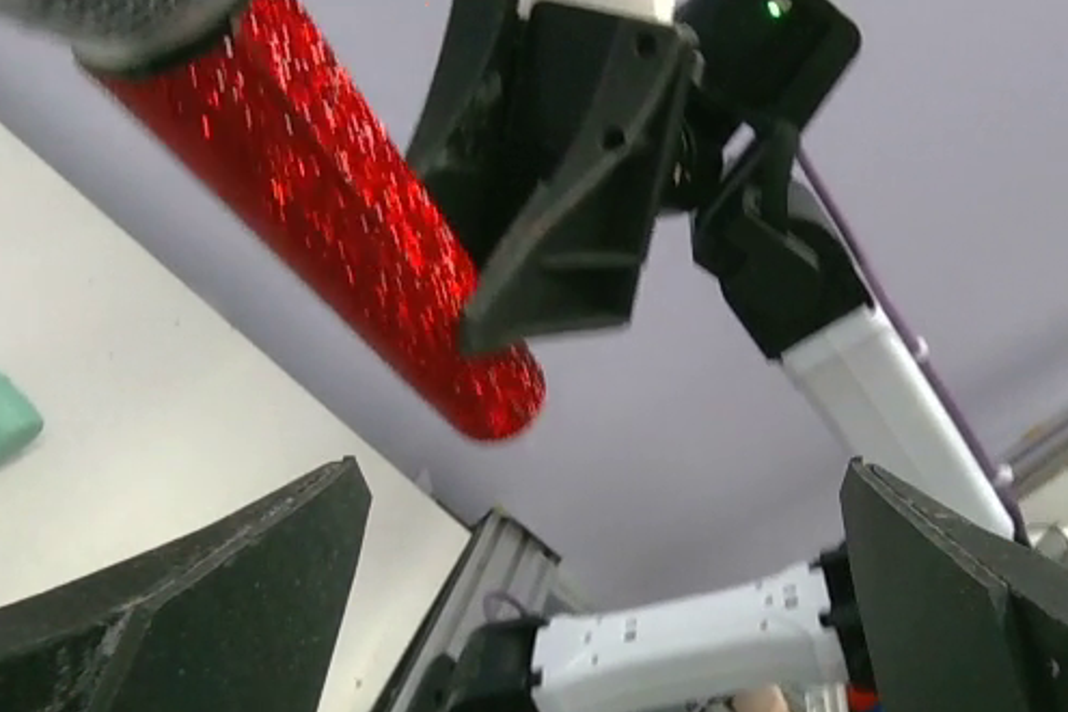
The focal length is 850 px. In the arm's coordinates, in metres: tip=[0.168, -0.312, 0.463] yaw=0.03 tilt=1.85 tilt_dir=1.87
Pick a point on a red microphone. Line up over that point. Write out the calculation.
Red microphone: at (173, 7)
Going straight down, the gripper lands: below the picture
Error right in the picture ≈ -0.100 m
Error up in the picture ≈ 0.021 m
Picture right, in the arm's axes = (cos(yaw), sin(yaw)) = (cos(0.03), sin(0.03)) = (1.000, 0.030)
Picture up, in the arm's axes = (-sin(yaw), cos(yaw)) = (-0.030, 1.000)
Move = error right × picture right + error up × picture up = -0.100 × (1.000, 0.030) + 0.021 × (-0.030, 1.000) = (-0.101, 0.018) m
New position = tip + move = (0.168, -0.312) + (-0.101, 0.018) = (0.067, -0.294) m
Distance to move = √((-0.101)² + 0.018²) = 0.103 m
Lined up to begin with (within 0.02 m)? 0.103 ≥ 0.02, so no
